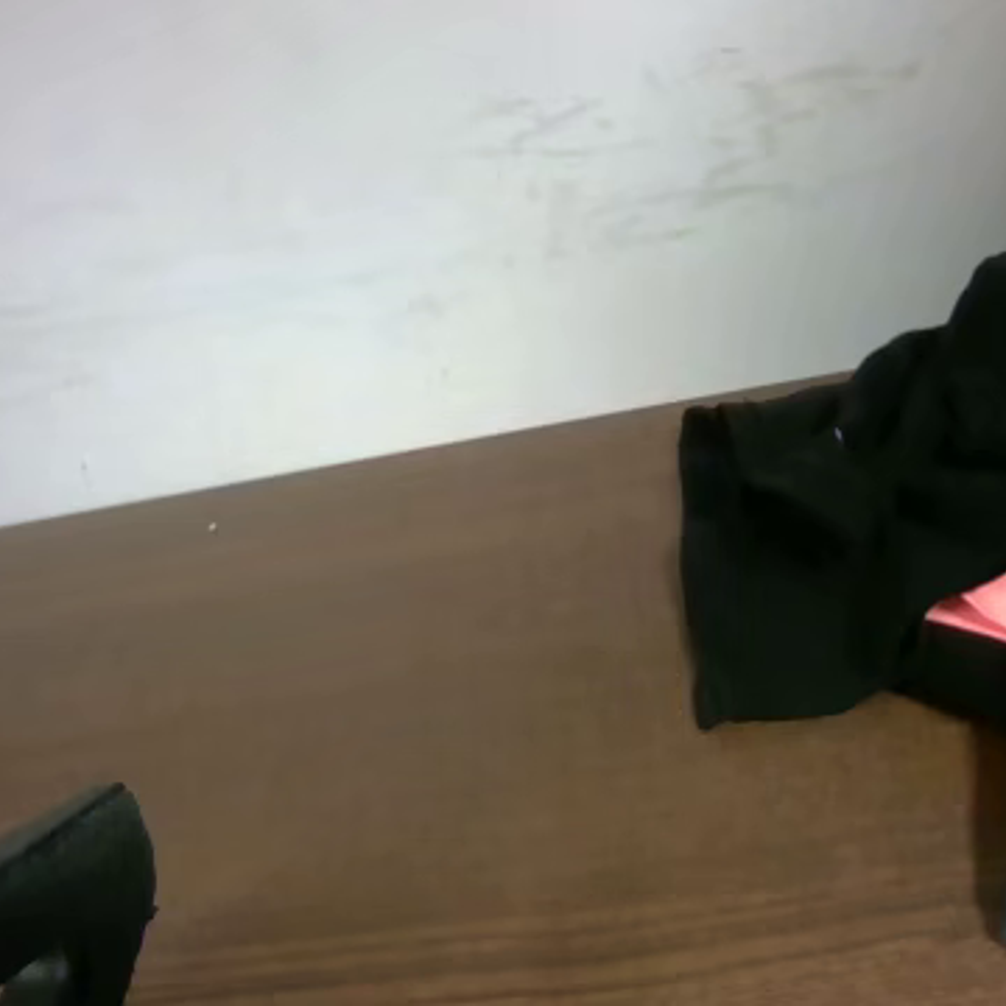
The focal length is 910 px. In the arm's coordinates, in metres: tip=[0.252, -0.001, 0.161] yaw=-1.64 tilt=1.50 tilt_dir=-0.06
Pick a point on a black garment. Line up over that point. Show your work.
Black garment: at (876, 487)
Spot straight below the gripper: below the picture
Offset right in the picture ≈ 0.098 m
Offset up in the picture ≈ 0.243 m
Picture right, in the arm's axes = (cos(yaw), sin(yaw)) = (cos(-1.64), sin(-1.64)) = (-0.069, -0.998)
Picture up, in the arm's axes = (-sin(yaw), cos(yaw)) = (0.998, -0.069)
Move = offset right × picture right + offset up × picture up = 0.098 × (-0.069, -0.998) + 0.243 × (0.998, -0.069) = (0.236, -0.115) m
Goal = tip + move = (0.252, -0.001) + (0.236, -0.115) = (0.488, -0.116) m
Distance to move = √(0.236² + (-0.115)²) = 0.263 m
Lined up already (within 0.02 m)? 0.263 ≥ 0.02, so no
